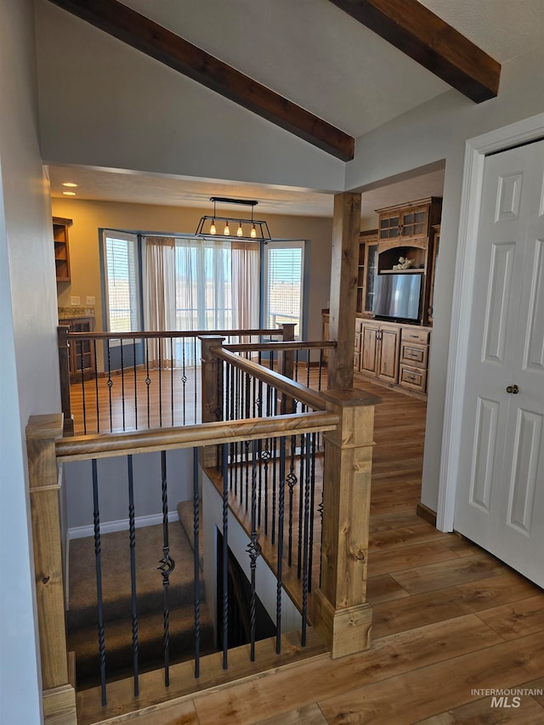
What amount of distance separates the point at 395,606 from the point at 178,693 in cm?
101

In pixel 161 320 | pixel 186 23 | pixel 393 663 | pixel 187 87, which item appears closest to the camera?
pixel 393 663

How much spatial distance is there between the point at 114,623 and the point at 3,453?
333 centimetres

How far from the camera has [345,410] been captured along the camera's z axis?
1705 mm

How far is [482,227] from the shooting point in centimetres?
243

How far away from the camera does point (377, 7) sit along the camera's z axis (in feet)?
6.67

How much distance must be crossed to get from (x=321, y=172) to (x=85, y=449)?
3114 mm

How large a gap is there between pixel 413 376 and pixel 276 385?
14.1ft

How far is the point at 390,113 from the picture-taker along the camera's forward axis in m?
3.06

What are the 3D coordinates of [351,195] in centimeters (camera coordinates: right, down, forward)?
(66, -139, 388)

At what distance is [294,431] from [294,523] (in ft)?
4.39

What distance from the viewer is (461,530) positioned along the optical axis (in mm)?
2645

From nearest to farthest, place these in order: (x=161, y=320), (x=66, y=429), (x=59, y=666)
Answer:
(x=59, y=666)
(x=66, y=429)
(x=161, y=320)

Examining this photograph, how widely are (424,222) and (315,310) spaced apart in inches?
104

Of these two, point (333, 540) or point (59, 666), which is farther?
point (333, 540)

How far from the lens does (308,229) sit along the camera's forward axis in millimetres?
7855

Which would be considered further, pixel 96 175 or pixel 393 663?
pixel 96 175

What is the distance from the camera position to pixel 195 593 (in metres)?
1.74

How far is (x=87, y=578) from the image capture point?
412 centimetres

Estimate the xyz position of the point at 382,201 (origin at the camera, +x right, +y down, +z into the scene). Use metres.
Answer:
(1.46, -2.15, 6.21)

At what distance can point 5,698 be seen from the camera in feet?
4.33

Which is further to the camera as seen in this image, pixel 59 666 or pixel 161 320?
pixel 161 320

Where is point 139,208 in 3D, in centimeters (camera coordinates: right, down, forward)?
(-193, -224, 680)
